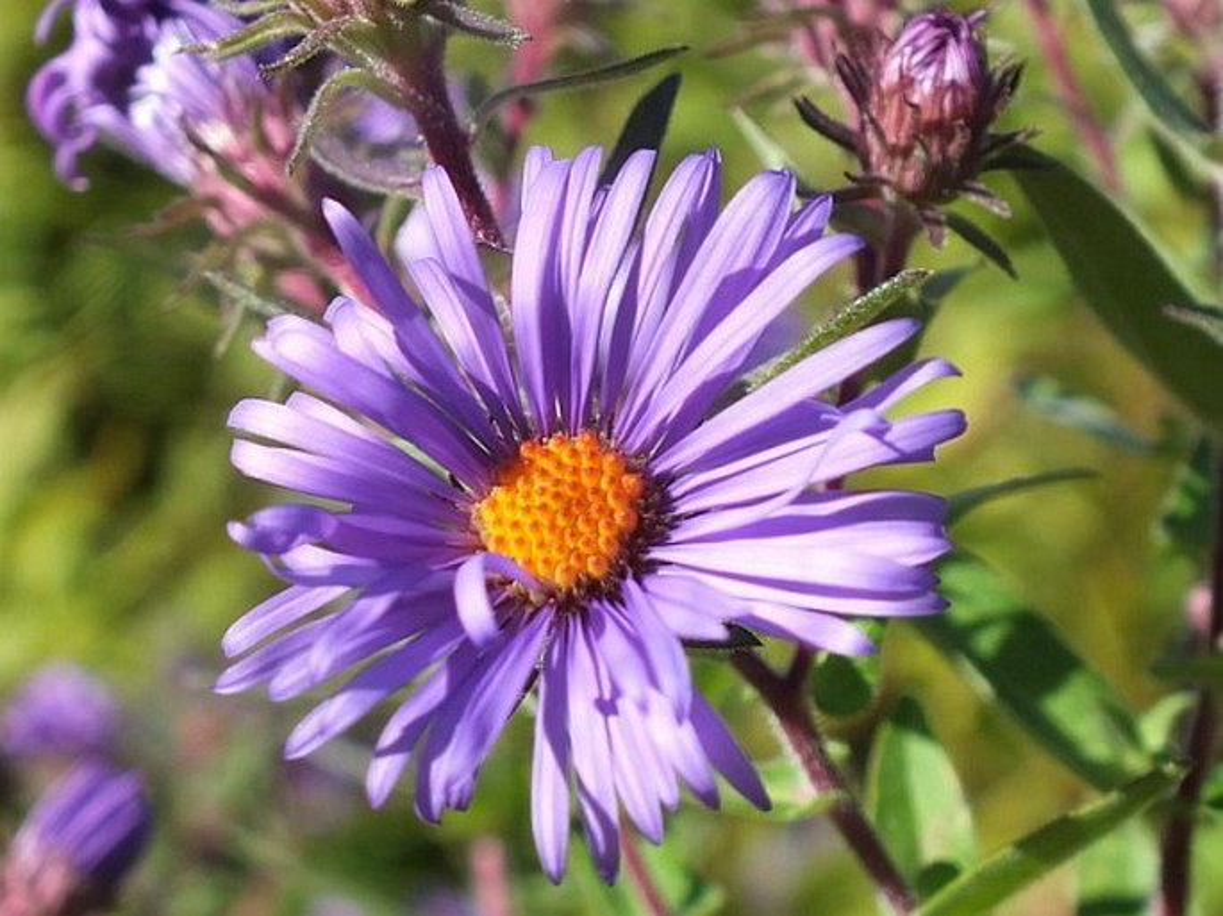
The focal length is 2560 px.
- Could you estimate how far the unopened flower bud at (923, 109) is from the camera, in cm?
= 14.8
